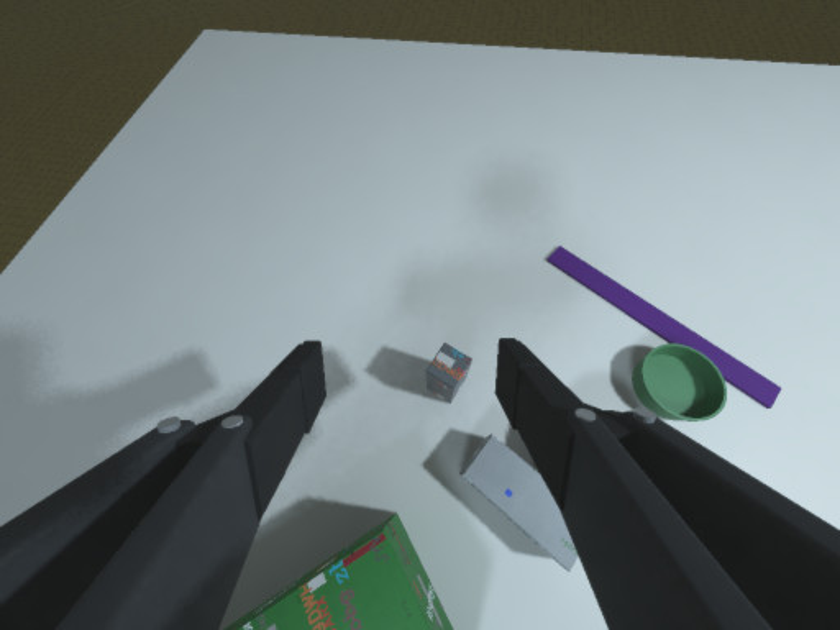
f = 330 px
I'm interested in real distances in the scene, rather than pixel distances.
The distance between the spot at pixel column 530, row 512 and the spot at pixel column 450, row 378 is 0.087 metres.
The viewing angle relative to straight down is 25 degrees.
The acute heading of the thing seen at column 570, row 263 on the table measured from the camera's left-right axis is 44 degrees.
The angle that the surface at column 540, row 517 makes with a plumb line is 90 degrees.
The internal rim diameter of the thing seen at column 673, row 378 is 0.050 metres.
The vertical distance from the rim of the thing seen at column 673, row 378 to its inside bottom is 0.014 metres.
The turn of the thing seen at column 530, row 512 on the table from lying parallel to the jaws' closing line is 42 degrees.
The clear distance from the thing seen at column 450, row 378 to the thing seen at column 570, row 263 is 0.128 metres.
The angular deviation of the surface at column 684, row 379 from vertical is 90 degrees.
